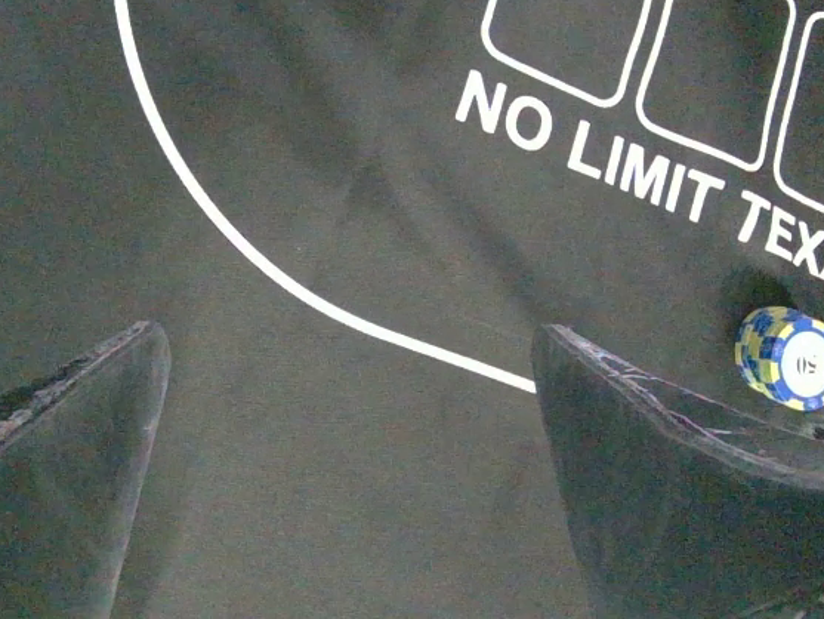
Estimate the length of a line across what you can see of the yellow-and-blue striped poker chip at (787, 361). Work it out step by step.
Physical size ≈ 4.0 cm
Edges: (769, 398), (810, 317)
Apparent size = √((810 - 769)² + (398 - 317)²) = 91 px
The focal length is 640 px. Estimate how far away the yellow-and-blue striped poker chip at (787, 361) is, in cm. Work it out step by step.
Depth = focal length · physical size / apparent size = 640 · 4.0 / 91 = 28.1 cm
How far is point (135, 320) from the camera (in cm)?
22.5
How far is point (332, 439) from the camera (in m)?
0.241
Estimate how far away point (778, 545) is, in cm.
6.2
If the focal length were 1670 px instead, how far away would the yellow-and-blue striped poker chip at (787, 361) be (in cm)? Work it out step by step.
Depth = focal length · physical size / apparent size = 1670 · 4.0 / 91 = 73.4 cm
